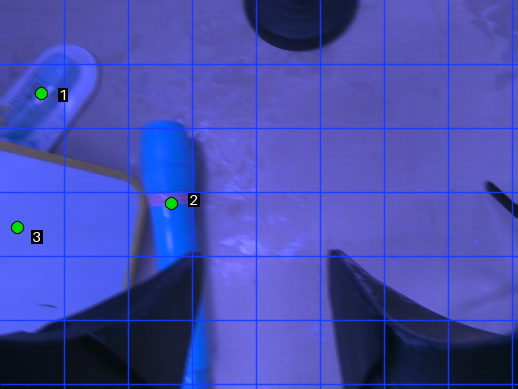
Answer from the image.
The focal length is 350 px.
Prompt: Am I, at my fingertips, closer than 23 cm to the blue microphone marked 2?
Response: Yes.

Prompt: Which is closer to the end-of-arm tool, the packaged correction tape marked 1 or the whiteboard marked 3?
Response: whiteboard

